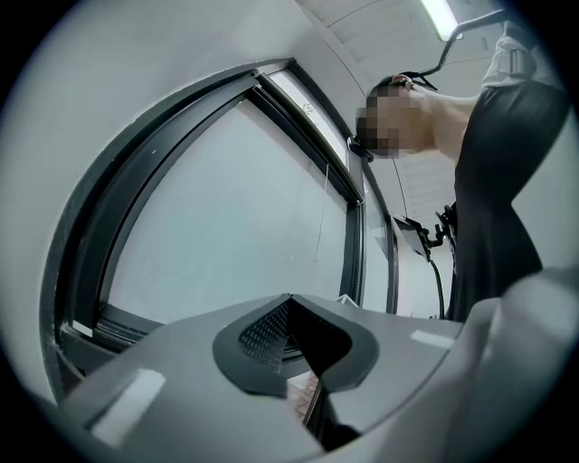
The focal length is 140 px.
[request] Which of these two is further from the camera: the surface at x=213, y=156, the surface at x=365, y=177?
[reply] the surface at x=365, y=177
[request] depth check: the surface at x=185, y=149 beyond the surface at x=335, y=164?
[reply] nope
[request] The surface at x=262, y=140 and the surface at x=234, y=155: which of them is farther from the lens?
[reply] the surface at x=262, y=140
